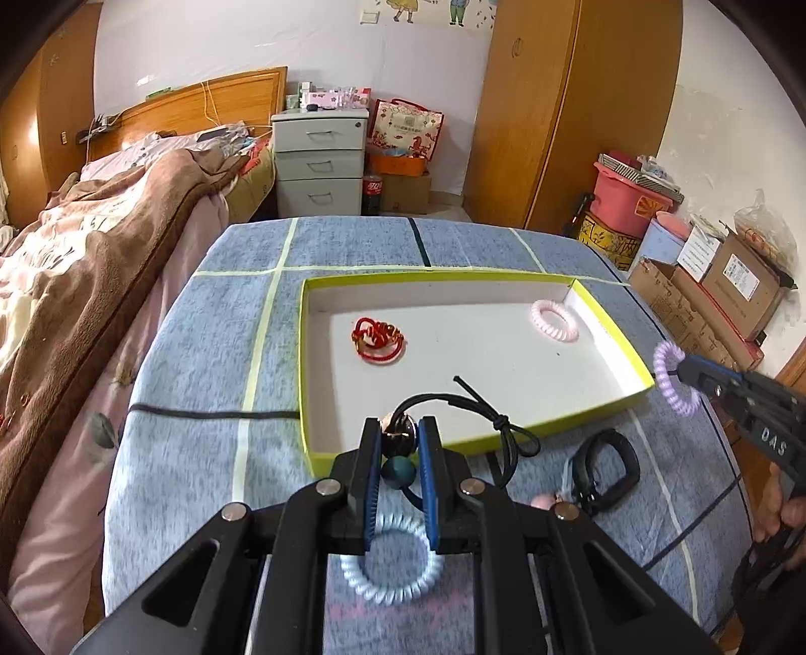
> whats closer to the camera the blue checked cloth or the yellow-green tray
The blue checked cloth
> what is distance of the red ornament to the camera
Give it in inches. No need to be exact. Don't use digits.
Nine inches
